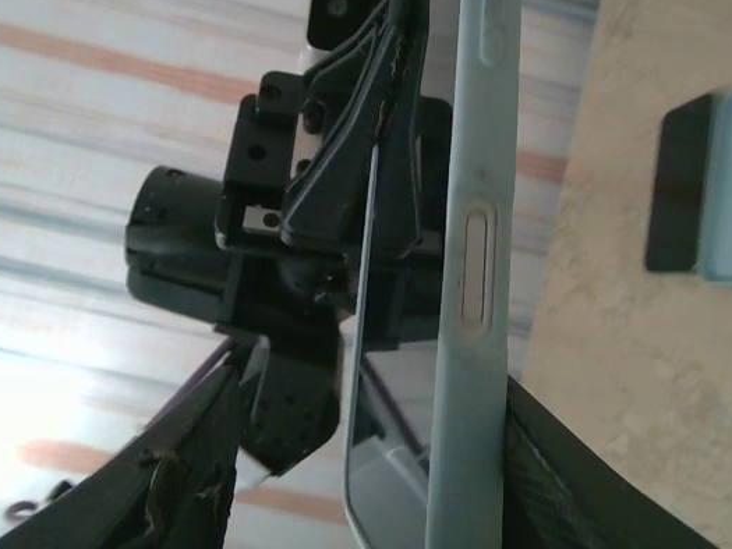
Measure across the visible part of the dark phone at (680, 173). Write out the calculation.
Actual size ~ 14.6 cm
Endpoints: (669, 272), (689, 102)
Size in pixels = sqrt((689 - 669)**2 + (272 - 102)**2) = 171 px
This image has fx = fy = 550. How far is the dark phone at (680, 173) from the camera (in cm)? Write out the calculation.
Depth = focal length * actual size / size in pixels = 550 * 14.6 / 171 = 47.0 cm
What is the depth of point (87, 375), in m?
0.724
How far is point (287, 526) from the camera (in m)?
0.735
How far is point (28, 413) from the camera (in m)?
0.717
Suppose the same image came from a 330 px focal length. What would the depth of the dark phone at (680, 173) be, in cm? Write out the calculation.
Depth = focal length * actual size / size in pixels = 330 * 14.6 / 171 = 28.2 cm
